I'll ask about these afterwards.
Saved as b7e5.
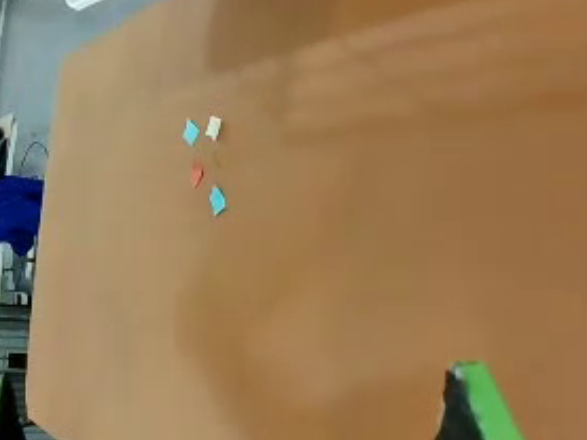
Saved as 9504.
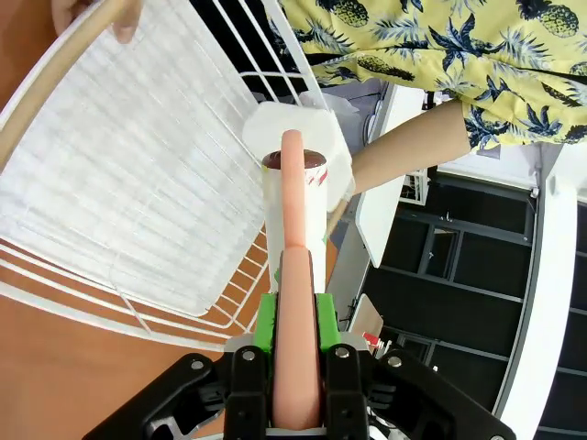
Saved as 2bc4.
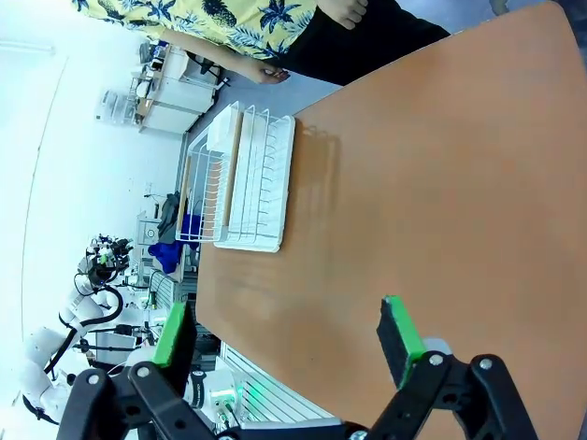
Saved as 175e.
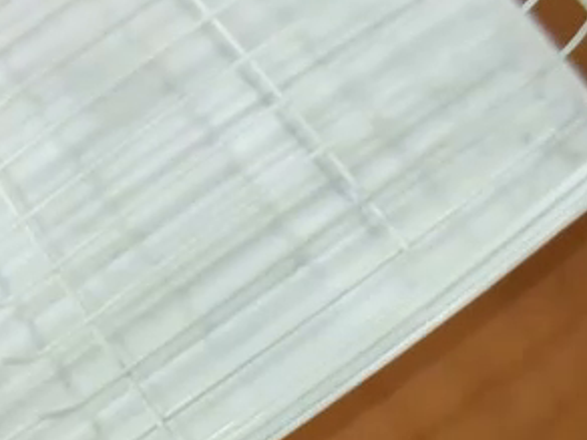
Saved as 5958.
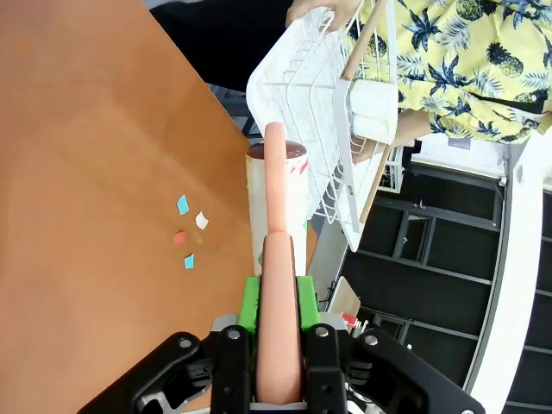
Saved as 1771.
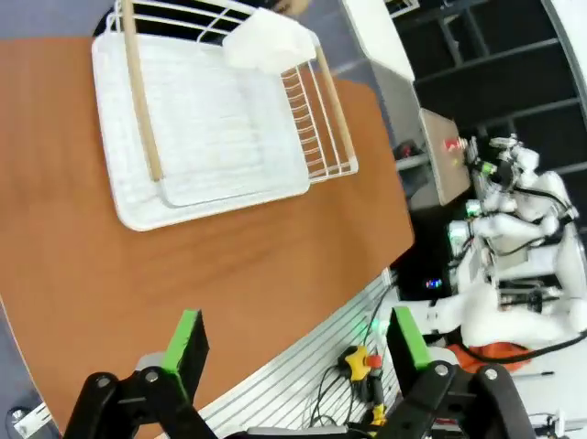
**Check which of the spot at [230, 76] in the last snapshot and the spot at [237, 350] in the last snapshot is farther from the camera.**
The spot at [230, 76] in the last snapshot

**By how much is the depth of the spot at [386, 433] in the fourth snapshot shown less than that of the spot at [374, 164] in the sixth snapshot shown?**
73.8 centimetres

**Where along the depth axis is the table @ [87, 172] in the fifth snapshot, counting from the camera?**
32.4 centimetres

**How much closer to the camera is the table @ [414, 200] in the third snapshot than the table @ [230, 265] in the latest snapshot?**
7.7 centimetres

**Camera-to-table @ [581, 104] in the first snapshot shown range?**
42.4 centimetres

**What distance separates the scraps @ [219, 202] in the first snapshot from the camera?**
74.3 centimetres

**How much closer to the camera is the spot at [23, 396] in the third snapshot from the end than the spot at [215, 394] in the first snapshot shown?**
42.6 centimetres

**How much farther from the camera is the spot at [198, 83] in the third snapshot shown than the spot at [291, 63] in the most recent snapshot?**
334.8 centimetres

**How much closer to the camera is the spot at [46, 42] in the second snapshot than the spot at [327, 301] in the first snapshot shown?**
36.5 centimetres

